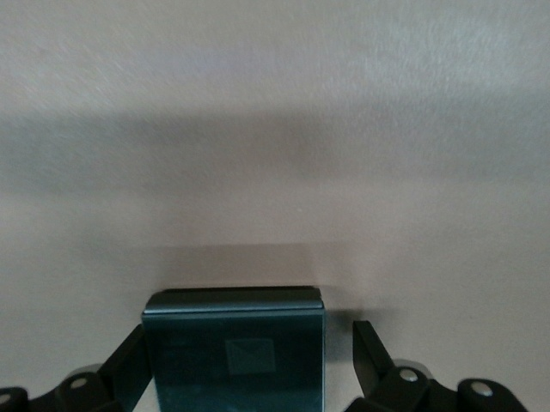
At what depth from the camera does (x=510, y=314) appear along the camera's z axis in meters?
0.15

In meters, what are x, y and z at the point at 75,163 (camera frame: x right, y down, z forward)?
(-0.078, -0.017, 0.128)

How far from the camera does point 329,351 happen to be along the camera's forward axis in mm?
151

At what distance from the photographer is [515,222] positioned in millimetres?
134

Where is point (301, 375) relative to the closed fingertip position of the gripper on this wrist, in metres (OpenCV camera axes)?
(0.020, 0.007, -0.032)

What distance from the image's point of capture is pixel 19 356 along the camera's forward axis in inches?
6.03

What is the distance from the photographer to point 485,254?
0.14 m

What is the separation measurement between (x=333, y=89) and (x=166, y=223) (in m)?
0.08

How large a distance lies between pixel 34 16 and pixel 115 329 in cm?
12.6

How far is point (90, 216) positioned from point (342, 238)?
0.338 ft

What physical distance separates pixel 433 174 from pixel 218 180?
0.274ft

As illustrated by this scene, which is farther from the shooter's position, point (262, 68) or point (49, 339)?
point (49, 339)

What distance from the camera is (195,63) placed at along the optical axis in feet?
0.39

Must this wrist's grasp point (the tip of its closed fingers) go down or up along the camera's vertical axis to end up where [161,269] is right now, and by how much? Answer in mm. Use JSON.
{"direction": "up", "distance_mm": 34}

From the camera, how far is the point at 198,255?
13.9 centimetres

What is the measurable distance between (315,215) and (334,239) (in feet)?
0.04

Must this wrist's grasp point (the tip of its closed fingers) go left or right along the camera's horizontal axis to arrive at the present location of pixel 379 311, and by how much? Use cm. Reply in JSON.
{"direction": "right", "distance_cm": 5.6}

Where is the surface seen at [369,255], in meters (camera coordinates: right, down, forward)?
(0.038, 0.020, 0.138)

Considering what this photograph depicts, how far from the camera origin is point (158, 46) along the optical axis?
0.382 feet

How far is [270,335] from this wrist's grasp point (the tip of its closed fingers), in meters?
0.04

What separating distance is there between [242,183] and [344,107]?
0.156 ft

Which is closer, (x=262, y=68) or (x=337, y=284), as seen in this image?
(x=262, y=68)

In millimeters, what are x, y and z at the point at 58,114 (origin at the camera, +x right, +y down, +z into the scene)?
(-82, -35, 123)

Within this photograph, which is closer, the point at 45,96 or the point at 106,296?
the point at 45,96

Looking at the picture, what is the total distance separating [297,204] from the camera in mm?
132
